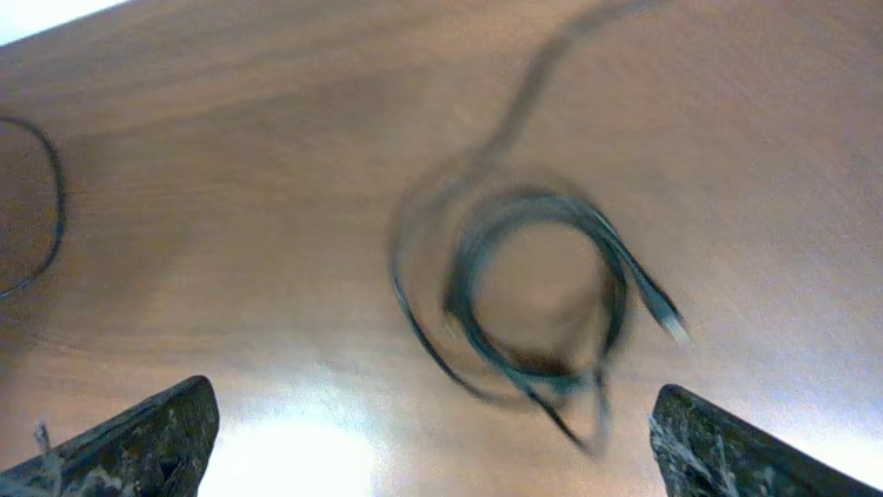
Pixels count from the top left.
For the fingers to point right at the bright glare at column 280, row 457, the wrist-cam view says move down.
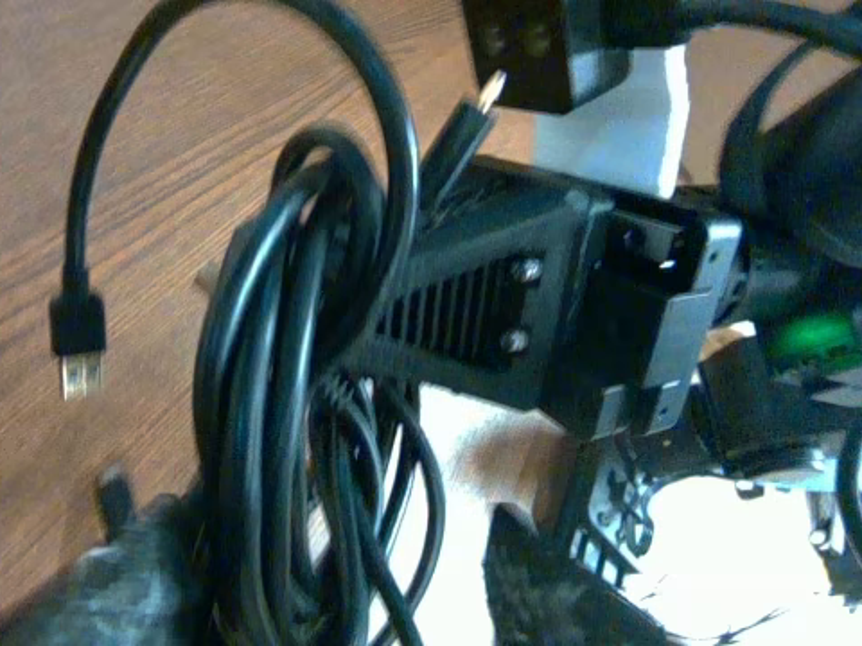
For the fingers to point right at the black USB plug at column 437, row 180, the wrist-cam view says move up.
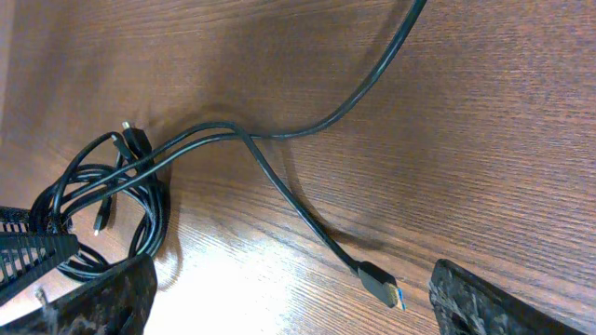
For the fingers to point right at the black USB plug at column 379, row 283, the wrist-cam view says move down.
